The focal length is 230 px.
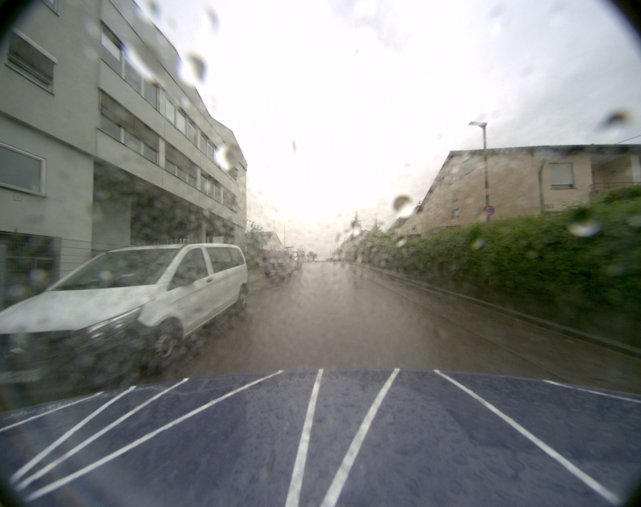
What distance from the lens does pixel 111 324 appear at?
262 cm

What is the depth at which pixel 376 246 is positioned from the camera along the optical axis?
2555cm

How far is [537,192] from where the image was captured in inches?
431

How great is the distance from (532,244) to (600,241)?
4.50 ft

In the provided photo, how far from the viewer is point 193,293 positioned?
4.00 metres

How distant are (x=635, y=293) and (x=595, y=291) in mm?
648

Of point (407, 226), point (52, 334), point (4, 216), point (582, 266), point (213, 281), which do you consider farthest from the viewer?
point (407, 226)

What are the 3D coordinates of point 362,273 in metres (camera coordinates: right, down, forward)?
(3.07, 1.36, 17.00)

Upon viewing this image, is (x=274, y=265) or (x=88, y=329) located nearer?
(x=88, y=329)

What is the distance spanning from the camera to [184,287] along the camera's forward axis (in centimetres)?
366

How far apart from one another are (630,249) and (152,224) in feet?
108

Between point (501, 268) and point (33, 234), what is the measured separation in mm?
16668

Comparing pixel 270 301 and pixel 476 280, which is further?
pixel 476 280

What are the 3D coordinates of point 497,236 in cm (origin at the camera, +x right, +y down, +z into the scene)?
(601, -67, 771)

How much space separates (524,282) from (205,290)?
870 centimetres

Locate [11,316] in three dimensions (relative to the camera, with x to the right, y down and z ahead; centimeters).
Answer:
(-392, 76, 284)

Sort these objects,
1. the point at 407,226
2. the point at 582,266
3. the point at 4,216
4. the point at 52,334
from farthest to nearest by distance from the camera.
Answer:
the point at 407,226, the point at 4,216, the point at 582,266, the point at 52,334

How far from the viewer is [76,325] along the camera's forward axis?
2.56 meters

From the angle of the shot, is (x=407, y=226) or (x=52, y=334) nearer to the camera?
(x=52, y=334)

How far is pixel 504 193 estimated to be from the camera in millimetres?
12652

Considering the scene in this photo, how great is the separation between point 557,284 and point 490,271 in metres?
2.13

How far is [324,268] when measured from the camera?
2336 centimetres

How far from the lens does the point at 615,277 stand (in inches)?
176
